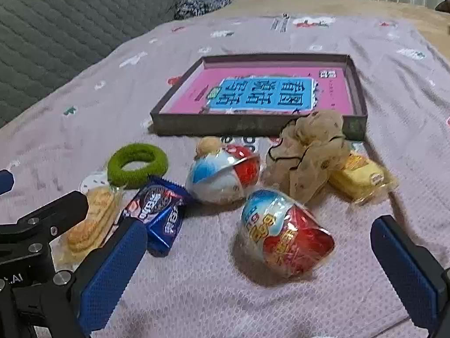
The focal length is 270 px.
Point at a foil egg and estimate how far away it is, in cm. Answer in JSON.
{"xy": [285, 235], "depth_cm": 16.3}
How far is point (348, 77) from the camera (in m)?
0.463
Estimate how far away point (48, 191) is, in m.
0.270
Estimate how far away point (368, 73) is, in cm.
47.5
